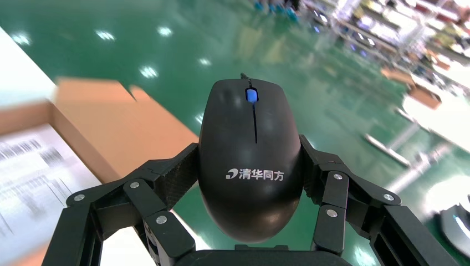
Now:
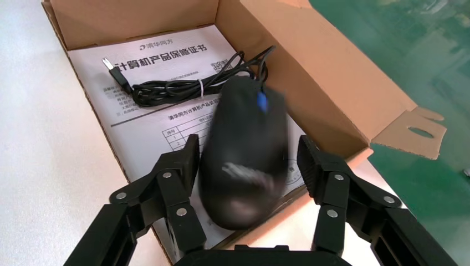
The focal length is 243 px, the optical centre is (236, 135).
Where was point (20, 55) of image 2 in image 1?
out of view
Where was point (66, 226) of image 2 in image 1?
out of view
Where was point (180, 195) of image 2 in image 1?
on the gripper
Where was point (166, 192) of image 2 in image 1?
on the gripper
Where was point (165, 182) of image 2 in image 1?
on the gripper
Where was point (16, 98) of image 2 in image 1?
out of view
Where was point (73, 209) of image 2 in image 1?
out of view
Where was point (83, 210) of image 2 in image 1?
out of view
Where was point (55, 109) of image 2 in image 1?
out of view
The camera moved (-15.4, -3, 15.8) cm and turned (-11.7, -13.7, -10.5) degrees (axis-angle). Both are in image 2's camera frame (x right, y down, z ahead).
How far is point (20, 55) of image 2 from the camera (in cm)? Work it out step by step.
Same point in image 1: out of view, so can't triangulate
Depth by eye ≈ 23.7 cm
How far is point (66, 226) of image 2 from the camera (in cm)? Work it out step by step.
Same point in image 1: out of view, so can't triangulate
Depth by eye ≈ 17.8 cm
